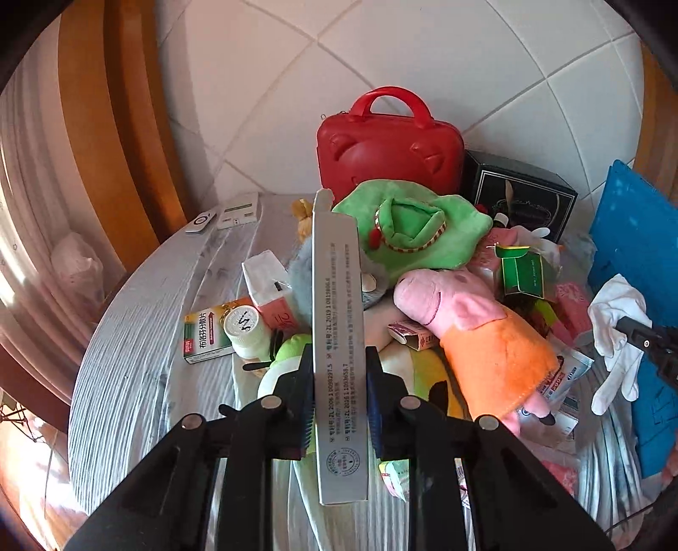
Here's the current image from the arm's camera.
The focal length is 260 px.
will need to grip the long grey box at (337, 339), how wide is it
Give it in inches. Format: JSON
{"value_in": 0.8}
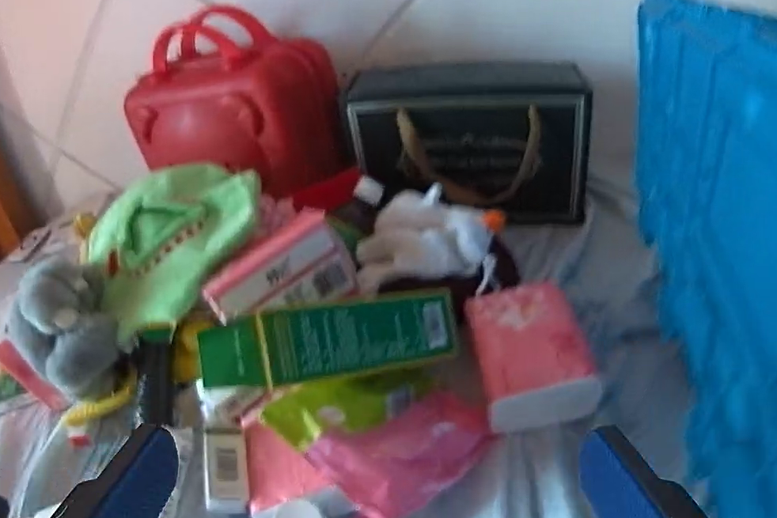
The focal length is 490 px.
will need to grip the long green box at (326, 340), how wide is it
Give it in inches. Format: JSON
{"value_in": 1.9}
